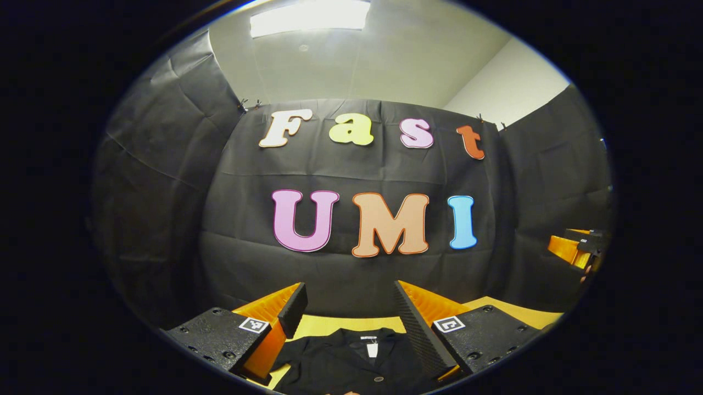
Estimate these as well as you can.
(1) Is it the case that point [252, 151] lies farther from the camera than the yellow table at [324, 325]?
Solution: Yes.
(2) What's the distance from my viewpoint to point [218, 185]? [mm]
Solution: 723 mm.
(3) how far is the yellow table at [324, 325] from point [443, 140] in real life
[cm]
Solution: 110.5 cm.
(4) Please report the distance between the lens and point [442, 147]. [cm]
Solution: 76.2 cm.
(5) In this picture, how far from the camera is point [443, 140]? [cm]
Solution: 77.5 cm.
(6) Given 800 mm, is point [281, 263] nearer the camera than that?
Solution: Yes.
